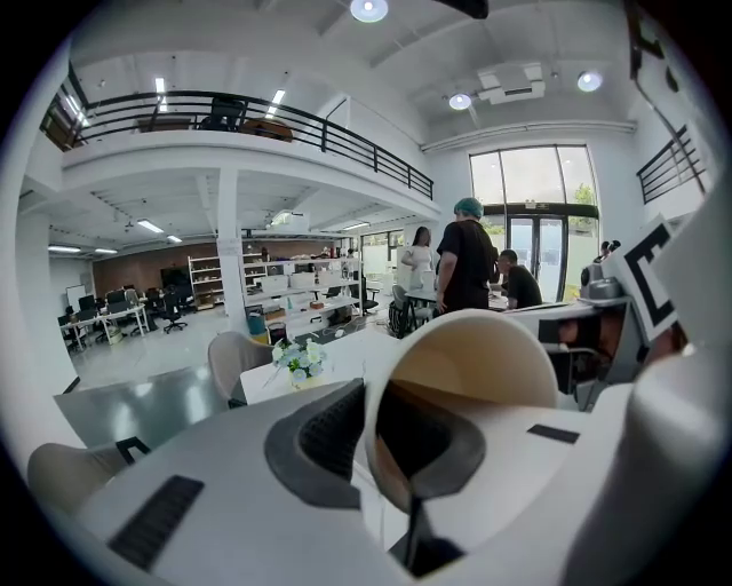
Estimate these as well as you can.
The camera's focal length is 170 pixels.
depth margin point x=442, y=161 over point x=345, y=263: 4.2 ft
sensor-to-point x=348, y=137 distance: 9.0 ft
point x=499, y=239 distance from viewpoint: 13.2 ft
